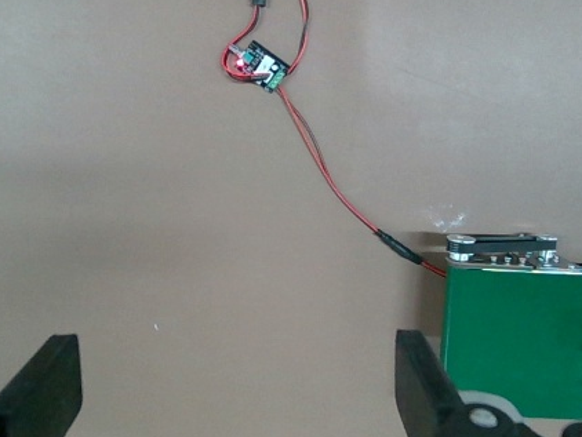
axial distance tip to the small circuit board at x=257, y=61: 41.1 cm
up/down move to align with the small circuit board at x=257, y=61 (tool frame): up: 11.2 cm
